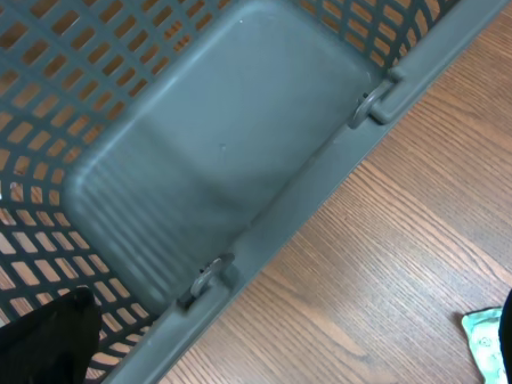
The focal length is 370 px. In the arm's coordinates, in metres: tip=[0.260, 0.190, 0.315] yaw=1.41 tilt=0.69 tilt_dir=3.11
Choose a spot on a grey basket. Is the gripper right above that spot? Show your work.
Grey basket: pixel (155, 108)
Where the gripper would land: (312, 278)
Gap right in the image ≈ -0.188 m
Gap up in the image ≈ 0.197 m
Image right, in the arm's axes = (cos(yaw), sin(yaw)) = (cos(1.41), sin(1.41)) = (0.160, 0.987)
Image up, in the arm's axes = (-sin(yaw), cos(yaw)) = (-0.987, 0.160)
Move = gap right * image right + gap up * image up = -0.188 * (0.160, 0.987) + 0.197 * (-0.987, 0.160) = (-0.225, -0.154) m
New position = tip + move = (0.260, 0.190) + (-0.225, -0.154) = (0.035, 0.036) m
Length of the move = sqrt((-0.225)^2 + (-0.154)^2) = 0.273 m
Lined up (within 0.02 m)? 0.273 >= 0.02, so no
